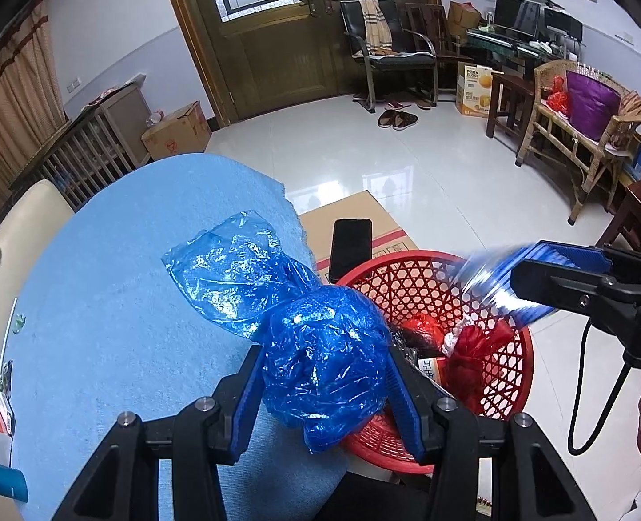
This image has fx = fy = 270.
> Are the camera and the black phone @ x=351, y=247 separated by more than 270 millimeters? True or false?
True
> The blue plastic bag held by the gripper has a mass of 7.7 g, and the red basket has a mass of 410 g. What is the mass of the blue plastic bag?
The blue plastic bag has a mass of 7.7 g.
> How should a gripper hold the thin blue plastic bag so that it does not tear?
Gently, by a gathered section
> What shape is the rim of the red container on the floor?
Round
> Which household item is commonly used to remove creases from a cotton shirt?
A clothes iron
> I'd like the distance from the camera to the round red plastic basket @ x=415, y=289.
338 millimeters
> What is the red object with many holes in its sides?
A plastic basket
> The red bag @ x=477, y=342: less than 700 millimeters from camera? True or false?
True
